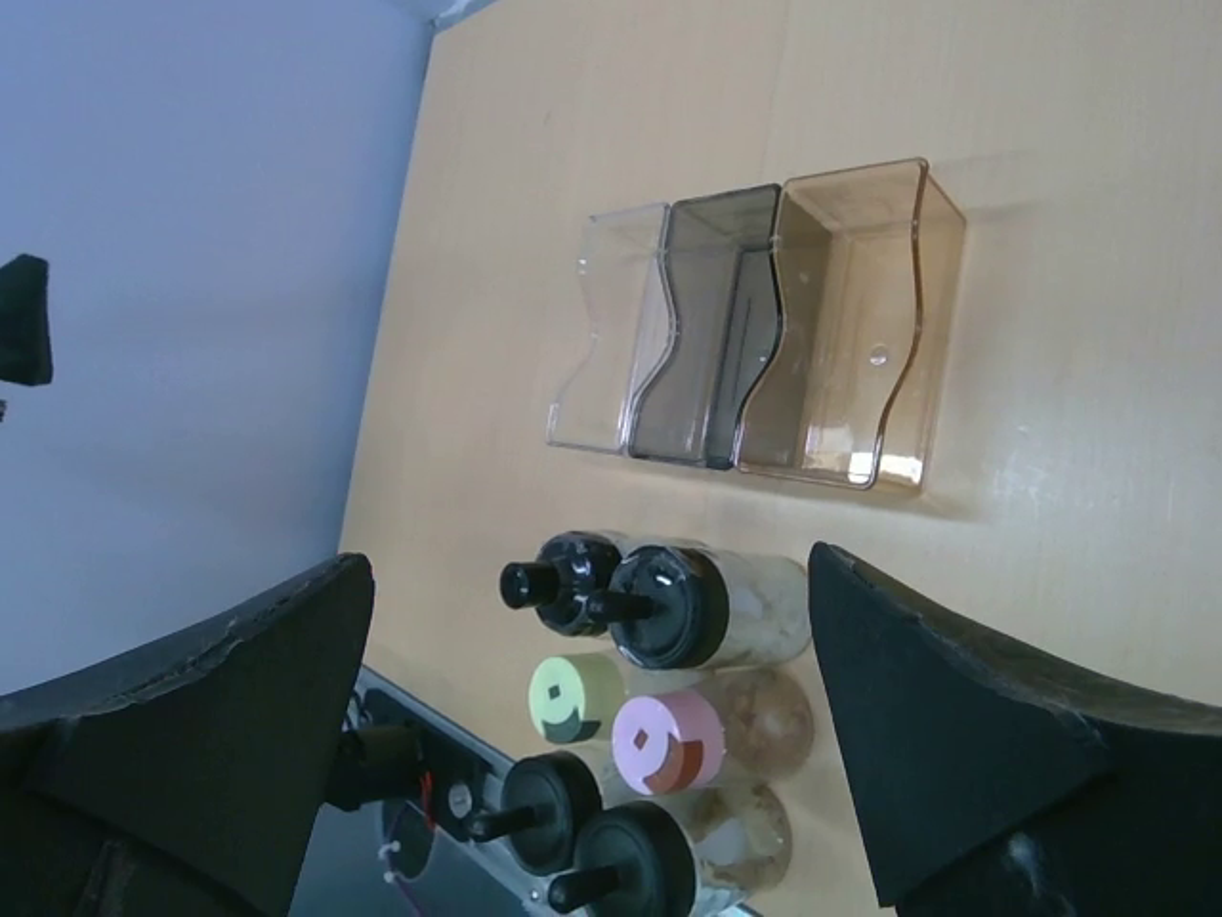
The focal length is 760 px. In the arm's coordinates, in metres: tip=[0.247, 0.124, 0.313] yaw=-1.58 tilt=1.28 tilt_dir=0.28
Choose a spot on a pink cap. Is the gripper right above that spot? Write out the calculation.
Pink cap: at (669, 736)
Where the gripper would land: (1042, 627)
Error right in the picture: about -0.138 m
Error up in the picture: about -0.045 m
Picture right, in the arm's axes = (cos(yaw), sin(yaw)) = (cos(-1.58), sin(-1.58)) = (-0.009, -1.000)
Picture up, in the arm's axes = (-sin(yaw), cos(yaw)) = (1.000, -0.009)
Move = error right * picture right + error up * picture up = -0.138 * (-0.009, -1.000) + (-0.045) * (1.000, -0.009) = (-0.044, 0.138) m
Goal = tip + move = (0.247, 0.124) + (-0.044, 0.138) = (0.203, 0.262) m
Distance to move = sqrt((-0.044)^2 + 0.138^2) = 0.145 m
Lined up (within 0.02 m)? 0.145 >= 0.02, so no
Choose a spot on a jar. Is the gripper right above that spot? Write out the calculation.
Jar: at (646, 858)
Where the gripper would land: (1042, 627)
Error right in the picture: about -0.155 m
Error up in the picture: about -0.099 m
Picture right, in the arm's axes = (cos(yaw), sin(yaw)) = (cos(-1.58), sin(-1.58)) = (-0.009, -1.000)
Picture up, in the arm's axes = (-sin(yaw), cos(yaw)) = (1.000, -0.009)
Move = error right * picture right + error up * picture up = -0.155 * (-0.009, -1.000) + (-0.099) * (1.000, -0.009) = (-0.098, 0.156) m
Goal = tip + move = (0.247, 0.124) + (-0.098, 0.156) = (0.149, 0.280) m
Distance to move = sqrt((-0.098)^2 + 0.156^2) = 0.184 m
Lined up (within 0.02 m)? 0.184 >= 0.02, so no
